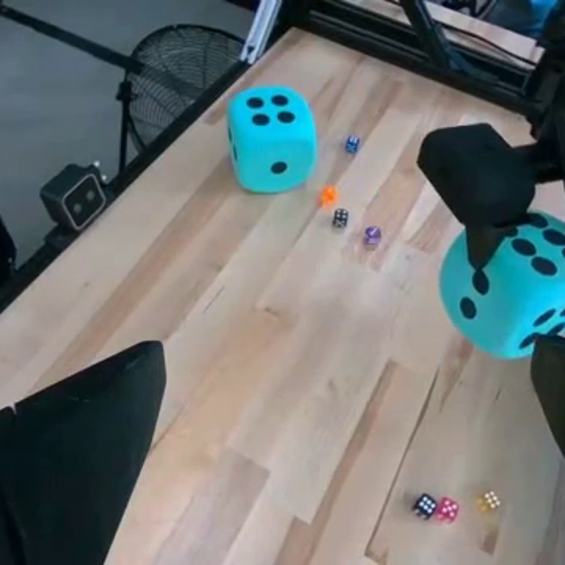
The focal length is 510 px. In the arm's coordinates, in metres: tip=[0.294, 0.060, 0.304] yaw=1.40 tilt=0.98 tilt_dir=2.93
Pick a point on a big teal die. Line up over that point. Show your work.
Big teal die: at (272, 124)
Where the gripper would land: (301, 559)
Error right in the picture: about -0.040 m
Error up in the picture: about 0.361 m
Picture right, in the arm's axes = (cos(yaw), sin(yaw)) = (cos(1.40), sin(1.40)) = (0.170, 0.985)
Picture up, in the arm's axes = (-sin(yaw), cos(yaw)) = (-0.985, 0.170)
Move = error right * picture right + error up * picture up = -0.040 * (0.170, 0.985) + 0.361 * (-0.985, 0.170) = (-0.362, 0.022) m
Target = tip + move = (0.294, 0.060) + (-0.362, 0.022) = (-0.068, 0.082) m
Distance to move = sqrt((-0.362)^2 + 0.022^2) = 0.363 m
Lined up before moving (within 0.02 m)? 0.363 >= 0.02, so no
